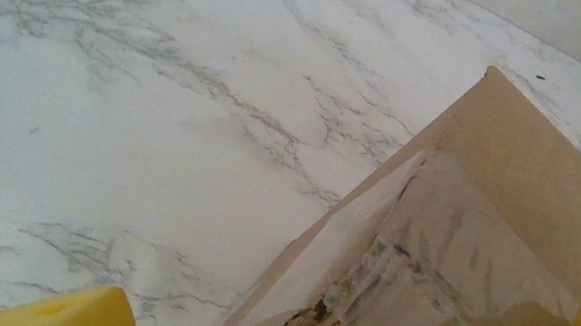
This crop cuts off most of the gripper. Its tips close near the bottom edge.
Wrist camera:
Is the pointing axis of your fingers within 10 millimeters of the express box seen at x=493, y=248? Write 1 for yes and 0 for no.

0

